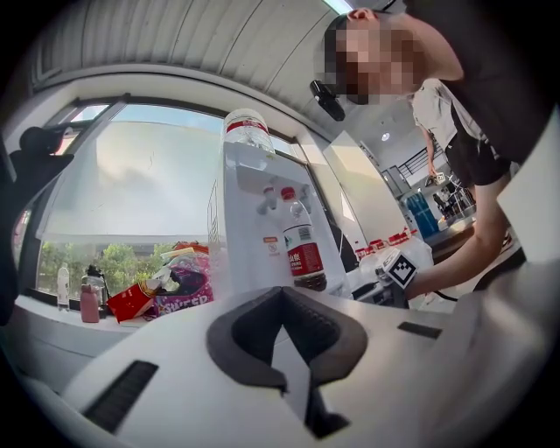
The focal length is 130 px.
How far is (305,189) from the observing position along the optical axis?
0.328m

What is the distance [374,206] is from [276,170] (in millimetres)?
1165

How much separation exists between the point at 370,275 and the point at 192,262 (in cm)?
89.3

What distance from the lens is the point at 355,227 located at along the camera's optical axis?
1211 mm

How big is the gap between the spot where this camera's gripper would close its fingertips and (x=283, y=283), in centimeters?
13.6

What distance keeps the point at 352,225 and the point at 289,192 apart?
120.7 centimetres

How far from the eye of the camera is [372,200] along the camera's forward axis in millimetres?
1088

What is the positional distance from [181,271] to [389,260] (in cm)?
62.0

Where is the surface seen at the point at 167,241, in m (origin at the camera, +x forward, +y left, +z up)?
(0.605, 0.621, -0.103)

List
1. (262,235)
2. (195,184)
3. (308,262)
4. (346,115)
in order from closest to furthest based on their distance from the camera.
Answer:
(308,262) → (262,235) → (195,184) → (346,115)

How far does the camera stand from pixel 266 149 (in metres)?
0.434

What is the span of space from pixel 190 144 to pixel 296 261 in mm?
1347

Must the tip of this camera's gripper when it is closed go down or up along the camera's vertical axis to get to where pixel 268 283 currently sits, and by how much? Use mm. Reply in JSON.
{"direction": "down", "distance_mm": 53}

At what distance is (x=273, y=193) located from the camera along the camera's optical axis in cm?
26.5

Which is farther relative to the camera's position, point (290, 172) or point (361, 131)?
point (361, 131)

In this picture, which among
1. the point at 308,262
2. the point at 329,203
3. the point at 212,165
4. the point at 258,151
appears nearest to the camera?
the point at 308,262

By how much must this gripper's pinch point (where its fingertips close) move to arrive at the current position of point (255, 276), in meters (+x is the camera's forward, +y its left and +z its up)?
(0.101, 0.048, -0.036)

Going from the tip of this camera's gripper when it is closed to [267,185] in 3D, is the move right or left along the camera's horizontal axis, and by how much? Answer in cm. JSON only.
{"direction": "left", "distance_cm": 3.3}

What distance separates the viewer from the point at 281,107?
1.595m

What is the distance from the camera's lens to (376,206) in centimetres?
105.2

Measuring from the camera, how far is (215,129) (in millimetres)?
1220

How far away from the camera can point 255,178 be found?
0.293 m

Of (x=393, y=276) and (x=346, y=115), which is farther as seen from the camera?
(x=346, y=115)

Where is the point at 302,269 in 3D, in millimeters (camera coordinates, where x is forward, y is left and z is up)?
(218, -40, -80)

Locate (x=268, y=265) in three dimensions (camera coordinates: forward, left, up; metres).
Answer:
(0.237, 0.020, -0.079)

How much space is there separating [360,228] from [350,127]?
7.929 ft

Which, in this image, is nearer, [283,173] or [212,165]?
[283,173]
